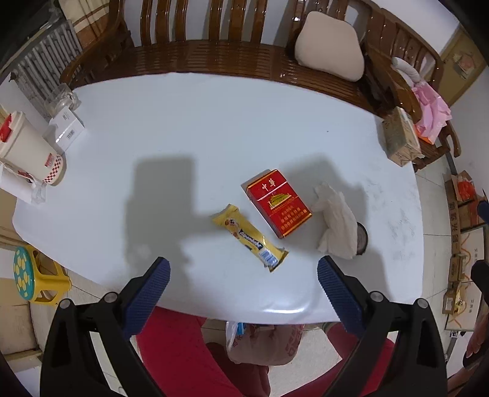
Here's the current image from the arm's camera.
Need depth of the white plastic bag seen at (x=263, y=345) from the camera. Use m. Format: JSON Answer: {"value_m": 0.547}
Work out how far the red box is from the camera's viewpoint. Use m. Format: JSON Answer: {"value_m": 0.258}
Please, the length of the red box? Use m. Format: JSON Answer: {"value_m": 0.087}
